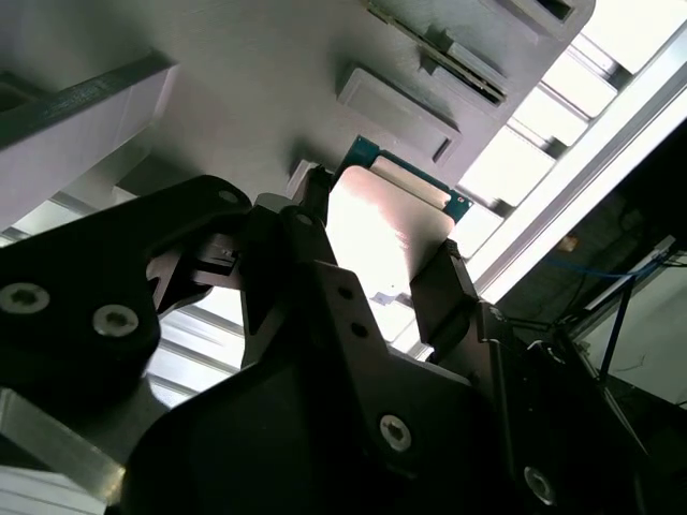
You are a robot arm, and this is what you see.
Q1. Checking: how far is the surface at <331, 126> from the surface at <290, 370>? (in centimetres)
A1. The Euclidean distance from the surface at <331, 126> to the surface at <290, 370> measures 14.8 centimetres.

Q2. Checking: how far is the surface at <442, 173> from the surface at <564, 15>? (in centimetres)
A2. The Euclidean distance from the surface at <442, 173> to the surface at <564, 15> measures 8.0 centimetres.

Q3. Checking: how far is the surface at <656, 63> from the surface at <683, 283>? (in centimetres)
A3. The Euclidean distance from the surface at <656, 63> to the surface at <683, 283> measures 118.3 centimetres.

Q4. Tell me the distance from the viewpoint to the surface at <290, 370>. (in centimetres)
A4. The surface at <290, 370> has a depth from the camera of 7.6 centimetres.

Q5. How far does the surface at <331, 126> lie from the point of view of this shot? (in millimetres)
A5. The surface at <331, 126> appears at a camera distance of 200 millimetres.

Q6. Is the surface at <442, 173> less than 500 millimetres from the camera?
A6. Yep.

